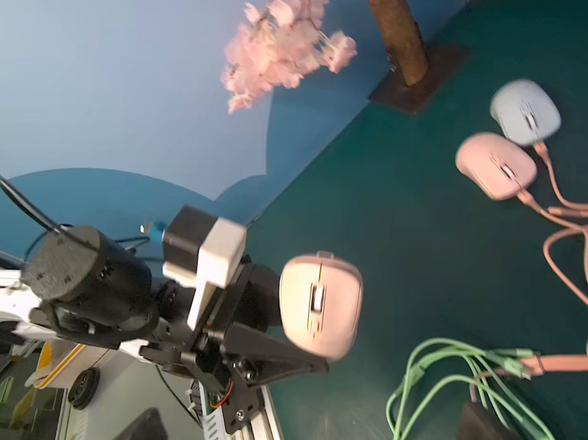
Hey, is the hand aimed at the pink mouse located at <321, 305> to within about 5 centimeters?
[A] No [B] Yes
[B] Yes
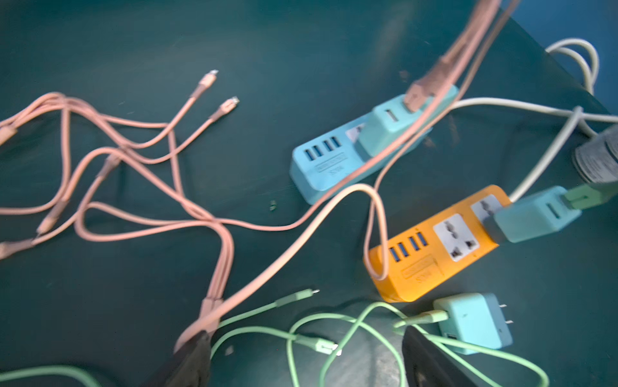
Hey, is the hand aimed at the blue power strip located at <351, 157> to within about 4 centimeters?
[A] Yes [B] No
[B] No
